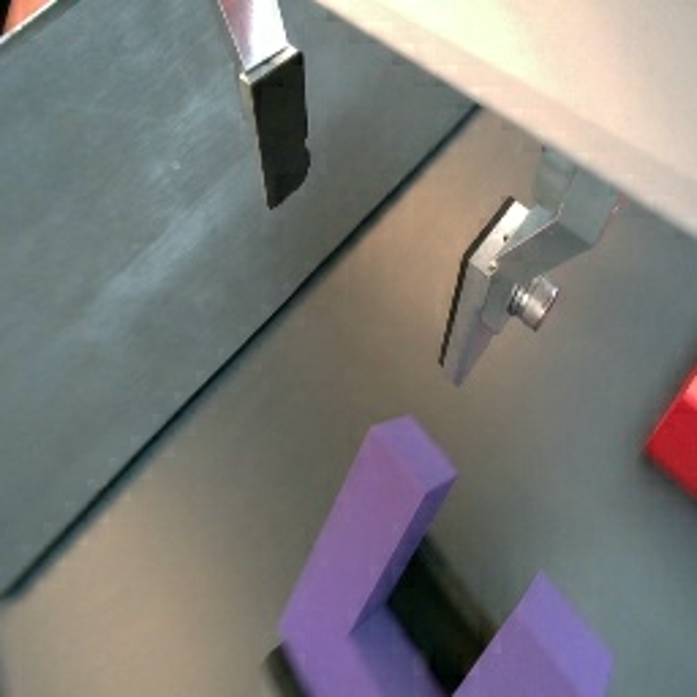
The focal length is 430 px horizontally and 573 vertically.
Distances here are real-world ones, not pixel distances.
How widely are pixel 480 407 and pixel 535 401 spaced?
1.27 inches

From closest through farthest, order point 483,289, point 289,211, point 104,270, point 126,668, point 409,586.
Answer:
point 483,289
point 409,586
point 126,668
point 104,270
point 289,211

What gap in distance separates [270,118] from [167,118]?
177mm

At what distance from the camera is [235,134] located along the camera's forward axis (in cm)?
30.6

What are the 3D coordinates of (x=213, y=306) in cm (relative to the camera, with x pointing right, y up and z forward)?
(-9.1, 2.2, 30.3)

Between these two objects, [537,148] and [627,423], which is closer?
[627,423]

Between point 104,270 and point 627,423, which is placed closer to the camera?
point 627,423

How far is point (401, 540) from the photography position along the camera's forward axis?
165mm

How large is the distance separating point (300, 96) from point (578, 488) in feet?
0.69

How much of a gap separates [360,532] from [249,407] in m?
0.14

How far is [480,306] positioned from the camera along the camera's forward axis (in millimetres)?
111

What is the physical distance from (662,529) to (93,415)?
0.34 m

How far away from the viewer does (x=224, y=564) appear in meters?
0.26

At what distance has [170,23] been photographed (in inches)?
11.49

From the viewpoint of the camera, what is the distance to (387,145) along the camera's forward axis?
0.34m

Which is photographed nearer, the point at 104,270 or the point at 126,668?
the point at 126,668

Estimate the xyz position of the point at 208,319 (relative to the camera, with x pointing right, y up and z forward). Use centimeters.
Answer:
(-9.4, 1.5, 30.3)

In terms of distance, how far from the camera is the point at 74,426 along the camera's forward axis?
0.913 feet

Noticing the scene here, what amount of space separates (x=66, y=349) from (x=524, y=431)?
0.29 m

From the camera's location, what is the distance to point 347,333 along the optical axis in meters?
0.31

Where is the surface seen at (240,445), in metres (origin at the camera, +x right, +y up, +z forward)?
(-0.067, -0.049, 0.286)

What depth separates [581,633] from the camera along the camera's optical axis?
14.5 centimetres

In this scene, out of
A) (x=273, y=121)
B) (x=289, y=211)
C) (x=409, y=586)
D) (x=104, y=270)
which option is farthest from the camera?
(x=289, y=211)
